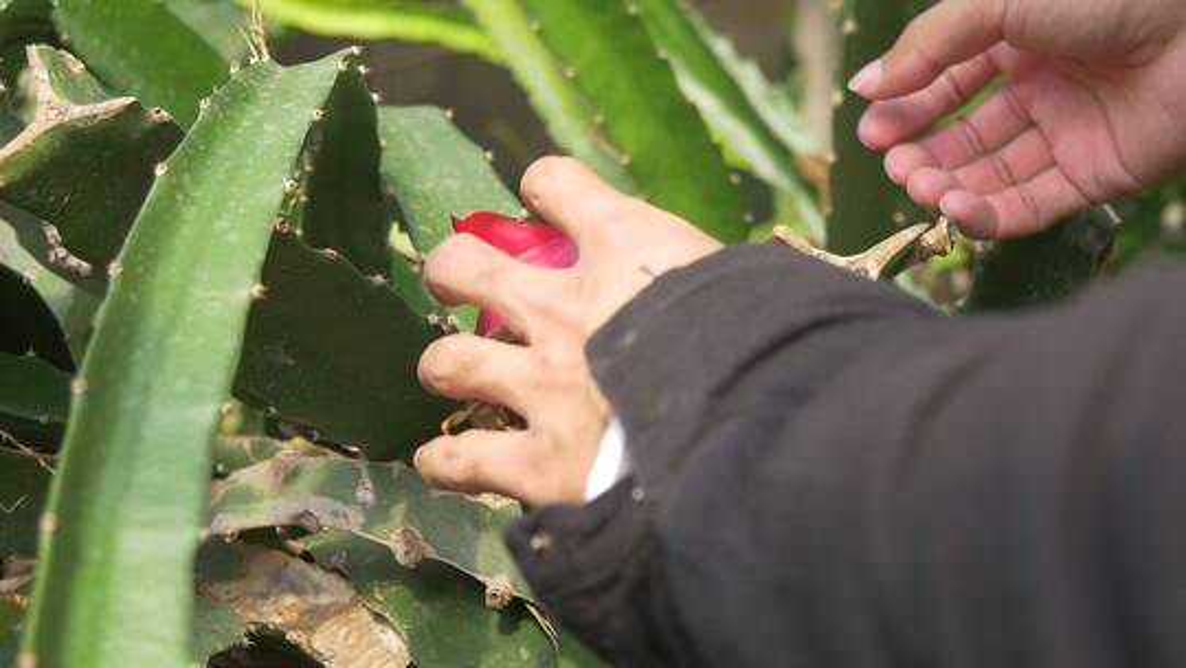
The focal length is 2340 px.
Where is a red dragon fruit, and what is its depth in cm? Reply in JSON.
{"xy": [519, 249], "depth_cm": 81.3}
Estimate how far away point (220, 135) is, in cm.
81.6
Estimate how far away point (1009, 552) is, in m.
0.571
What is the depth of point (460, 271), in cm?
76.8
